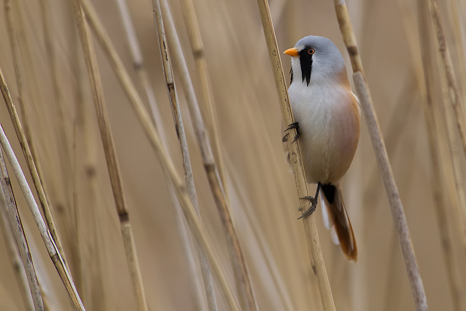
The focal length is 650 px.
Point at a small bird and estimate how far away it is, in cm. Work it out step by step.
Pixel: (325, 128)
Endpoints: (311, 35), (349, 259)
Size in pixels = √((349 − 311)² + (259 − 35)²) = 227 px
Physical size ≈ 12.3 cm
Depth = focal length × physical size / size in pixels = 650 × 12.3 / 227 = 35.2 cm
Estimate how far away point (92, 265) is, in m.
0.378
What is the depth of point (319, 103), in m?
0.342
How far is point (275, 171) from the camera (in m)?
0.411
